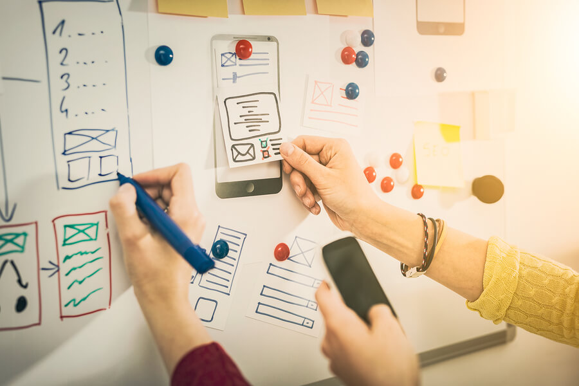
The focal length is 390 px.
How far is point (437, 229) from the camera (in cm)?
44.5
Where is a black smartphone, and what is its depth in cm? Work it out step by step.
Position in the image: (354, 276)
Opposite edges: (333, 241), (396, 316)
Size in pixels = √((396 - 333)² + (316 - 241)²) = 98 px
True size ≈ 11.2 cm
Distance = focal length · true size / size in pixels = 390 · 11.2 / 98 = 44.6 cm
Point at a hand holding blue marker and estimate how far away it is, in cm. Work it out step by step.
Position in the image: (169, 228)
Opposite edges: (118, 173), (208, 269)
Size in pixels = √((208 - 118)² + (269 - 173)²) = 132 px
True size ≈ 11.1 cm
Distance = focal length · true size / size in pixels = 390 · 11.1 / 132 = 32.8 cm
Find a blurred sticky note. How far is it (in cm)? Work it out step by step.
Position in the image: (438, 155)
Opposite edges: (431, 122), (445, 186)
Size in pixels = √((445 - 431)² + (186 - 122)²) = 66 px
True size ≈ 8.1 cm
Distance = focal length · true size / size in pixels = 390 · 8.1 / 66 = 47.9 cm
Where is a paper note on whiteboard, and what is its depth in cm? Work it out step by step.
Position in the image: (291, 290)
Opposite edges: (279, 326), (305, 238)
Size in pixels = √((305 - 279)² + (326 - 238)²) = 92 px
True size ≈ 10.1 cm
Distance = focal length · true size / size in pixels = 390 · 10.1 / 92 = 42.8 cm
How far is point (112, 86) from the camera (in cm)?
35.3
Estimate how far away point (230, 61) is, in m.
0.39
